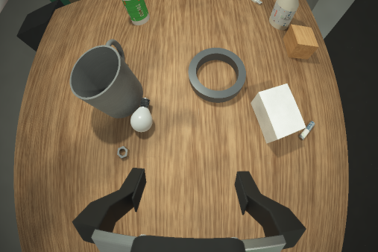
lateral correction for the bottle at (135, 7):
121 mm left
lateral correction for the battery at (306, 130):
210 mm right
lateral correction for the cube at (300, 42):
206 mm right
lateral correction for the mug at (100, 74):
172 mm left
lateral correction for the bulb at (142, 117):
82 mm left
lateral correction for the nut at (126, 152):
116 mm left
